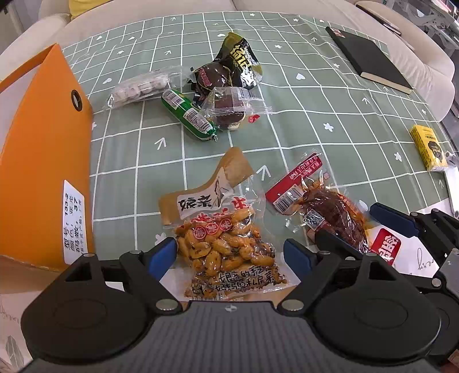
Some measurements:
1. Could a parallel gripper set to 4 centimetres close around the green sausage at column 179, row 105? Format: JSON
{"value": true}
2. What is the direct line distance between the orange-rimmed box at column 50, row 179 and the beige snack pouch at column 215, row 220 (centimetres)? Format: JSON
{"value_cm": 12.9}
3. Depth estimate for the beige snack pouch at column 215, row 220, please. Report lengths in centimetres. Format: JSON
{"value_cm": 14.4}
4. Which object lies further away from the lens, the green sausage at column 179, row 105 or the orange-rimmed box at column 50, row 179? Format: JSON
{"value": "green sausage"}
